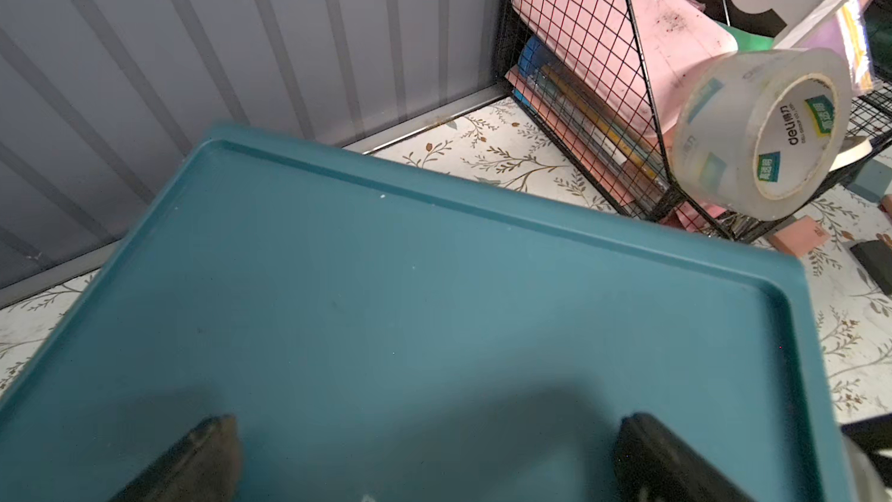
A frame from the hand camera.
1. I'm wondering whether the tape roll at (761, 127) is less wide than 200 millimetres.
yep
